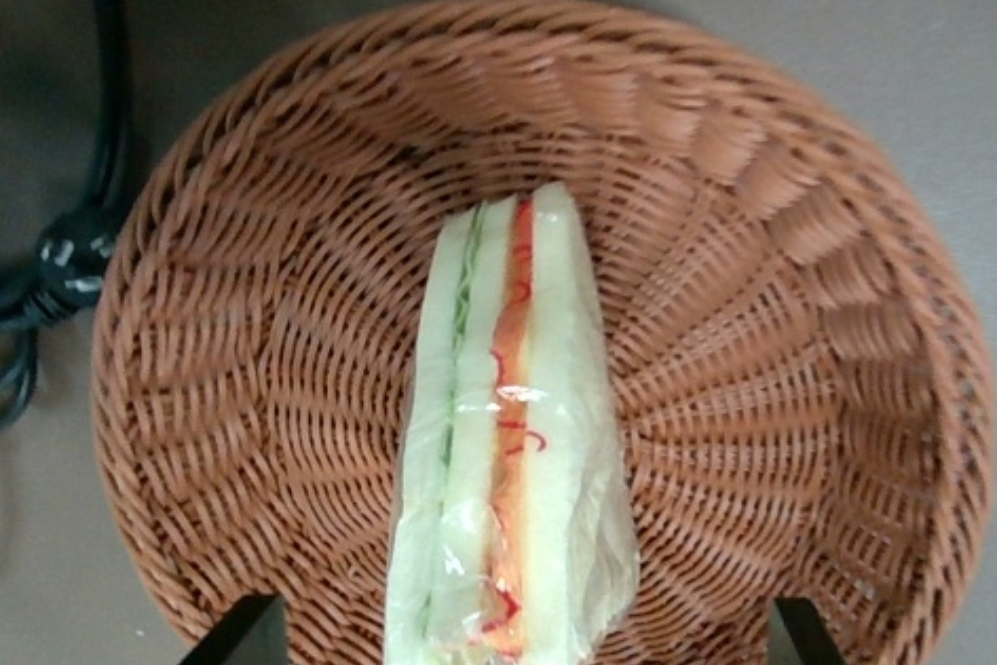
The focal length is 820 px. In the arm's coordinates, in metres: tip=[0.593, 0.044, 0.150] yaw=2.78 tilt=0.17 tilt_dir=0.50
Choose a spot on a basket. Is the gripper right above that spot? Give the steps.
Basket: pixel (803, 381)
Spot straight below the gripper: (570, 483)
Offset right in the image ≈ 0.072 m
Offset up in the image ≈ 0.002 m
Image right, in the arm's axes = (cos(yaw), sin(yaw)) = (cos(2.78), sin(2.78)) = (-0.935, 0.354)
Image up, in the arm's axes = (-sin(yaw), cos(yaw)) = (-0.354, -0.935)
Move = offset right × image right + offset up × image up = 0.072 × (-0.935, 0.354) + 0.002 × (-0.354, -0.935) = (-0.068, 0.024) m
New position = tip + move = (0.593, 0.044) + (-0.068, 0.024) = (0.525, 0.068) m
Distance to move = √((-0.068)² + 0.024²) = 0.072 m
Lined up (within 0.02 m)? 0.072 ≥ 0.02, so no
